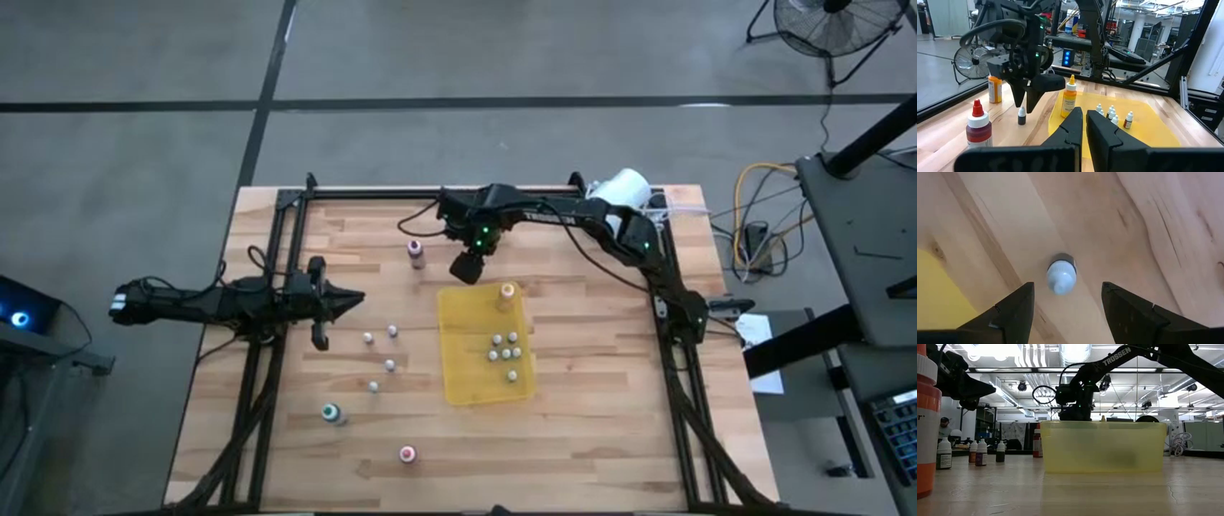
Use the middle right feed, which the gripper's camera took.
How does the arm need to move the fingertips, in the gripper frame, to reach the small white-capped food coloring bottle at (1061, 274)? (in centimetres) Left 0.7 centimeters; up 1.5 centimeters; back 0.7 centimeters
